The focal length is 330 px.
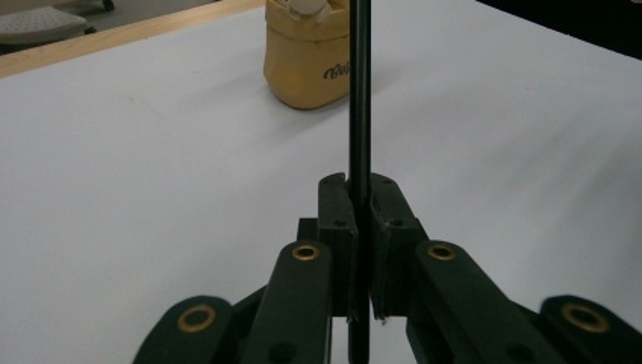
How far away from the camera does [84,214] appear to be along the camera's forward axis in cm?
20.3

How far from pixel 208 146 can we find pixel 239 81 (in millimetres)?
88

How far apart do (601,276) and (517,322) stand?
19.4cm

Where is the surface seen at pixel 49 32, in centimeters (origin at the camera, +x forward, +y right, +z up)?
(141.0, -117.8, 64.4)

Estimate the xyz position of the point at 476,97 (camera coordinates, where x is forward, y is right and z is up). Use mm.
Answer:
(298, 140, 76)

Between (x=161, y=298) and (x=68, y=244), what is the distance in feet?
0.23

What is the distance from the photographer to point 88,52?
0.36 metres

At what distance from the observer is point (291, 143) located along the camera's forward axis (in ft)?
0.82

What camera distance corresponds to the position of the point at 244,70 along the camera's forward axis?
315 mm

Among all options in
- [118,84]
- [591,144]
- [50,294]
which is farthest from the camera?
[118,84]

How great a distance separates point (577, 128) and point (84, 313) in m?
0.37

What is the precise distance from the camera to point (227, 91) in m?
0.29

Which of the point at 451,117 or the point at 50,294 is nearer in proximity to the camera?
the point at 50,294

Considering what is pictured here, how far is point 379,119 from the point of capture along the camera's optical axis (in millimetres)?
273

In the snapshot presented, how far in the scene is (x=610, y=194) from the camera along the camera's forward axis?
0.23 meters

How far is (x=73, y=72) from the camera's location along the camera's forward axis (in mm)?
304

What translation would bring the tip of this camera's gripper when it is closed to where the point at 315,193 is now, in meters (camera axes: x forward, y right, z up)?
(0.107, -0.014, 0.000)

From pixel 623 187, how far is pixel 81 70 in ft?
1.50

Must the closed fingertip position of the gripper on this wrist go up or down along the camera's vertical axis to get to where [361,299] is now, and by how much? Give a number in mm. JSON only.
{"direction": "down", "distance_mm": 23}

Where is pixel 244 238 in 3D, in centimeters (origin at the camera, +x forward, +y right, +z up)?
(19.6, -4.6, -3.4)

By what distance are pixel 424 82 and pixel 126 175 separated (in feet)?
0.86

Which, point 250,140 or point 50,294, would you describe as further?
point 250,140

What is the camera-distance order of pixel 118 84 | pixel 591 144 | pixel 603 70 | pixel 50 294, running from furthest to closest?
pixel 603 70
pixel 118 84
pixel 591 144
pixel 50 294

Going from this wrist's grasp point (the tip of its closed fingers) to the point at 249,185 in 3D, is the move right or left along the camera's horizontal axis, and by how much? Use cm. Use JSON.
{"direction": "left", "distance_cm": 5.9}

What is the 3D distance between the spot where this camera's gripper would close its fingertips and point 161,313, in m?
0.12

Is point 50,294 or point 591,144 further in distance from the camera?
point 591,144

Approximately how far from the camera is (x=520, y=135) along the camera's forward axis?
0.27 metres
